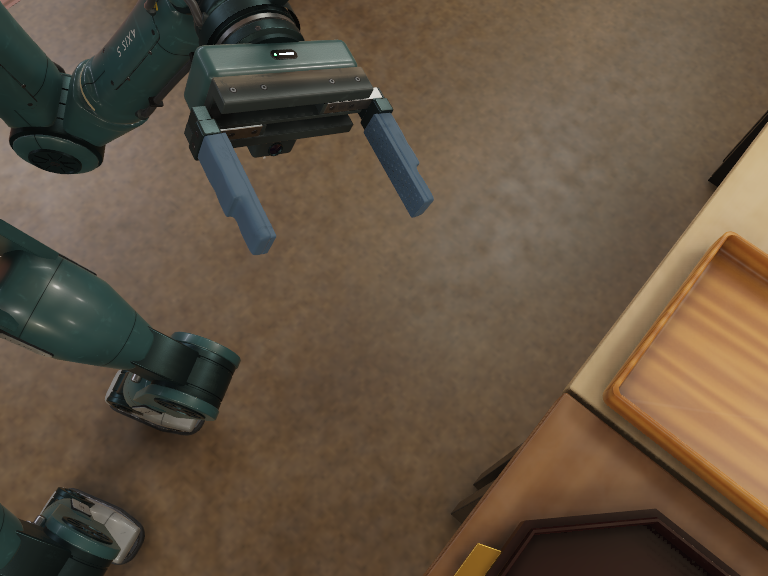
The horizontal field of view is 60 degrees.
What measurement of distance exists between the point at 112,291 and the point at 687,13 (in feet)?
5.898

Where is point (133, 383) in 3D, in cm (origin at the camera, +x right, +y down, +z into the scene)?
(-39.1, 14.9, 104.4)

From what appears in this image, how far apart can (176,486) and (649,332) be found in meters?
1.049

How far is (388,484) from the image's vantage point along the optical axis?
4.520 ft

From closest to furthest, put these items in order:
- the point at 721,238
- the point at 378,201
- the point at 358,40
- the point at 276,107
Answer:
the point at 276,107
the point at 721,238
the point at 378,201
the point at 358,40

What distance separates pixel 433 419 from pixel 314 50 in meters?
1.092

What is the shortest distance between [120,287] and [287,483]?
58.9 centimetres

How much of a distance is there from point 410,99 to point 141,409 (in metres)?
1.077

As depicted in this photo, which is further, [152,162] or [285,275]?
[152,162]

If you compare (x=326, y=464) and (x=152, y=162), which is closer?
(x=326, y=464)

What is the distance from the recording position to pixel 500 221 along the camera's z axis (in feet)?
5.331

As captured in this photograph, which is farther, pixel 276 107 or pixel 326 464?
pixel 326 464

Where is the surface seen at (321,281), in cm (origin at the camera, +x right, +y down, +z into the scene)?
(-14.5, -1.5, 154.7)

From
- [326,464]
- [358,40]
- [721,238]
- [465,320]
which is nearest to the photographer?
[721,238]

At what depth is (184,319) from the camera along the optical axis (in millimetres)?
1499

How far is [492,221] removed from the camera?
1624mm

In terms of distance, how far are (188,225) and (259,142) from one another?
1.207 metres

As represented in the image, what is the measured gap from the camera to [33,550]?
812mm

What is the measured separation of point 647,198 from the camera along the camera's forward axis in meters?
1.666

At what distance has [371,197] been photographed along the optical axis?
1.637 m

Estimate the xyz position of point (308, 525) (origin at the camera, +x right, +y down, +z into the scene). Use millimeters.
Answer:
(-152, 477, 1341)

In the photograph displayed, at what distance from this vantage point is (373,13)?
6.116ft

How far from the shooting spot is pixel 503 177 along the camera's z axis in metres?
1.674
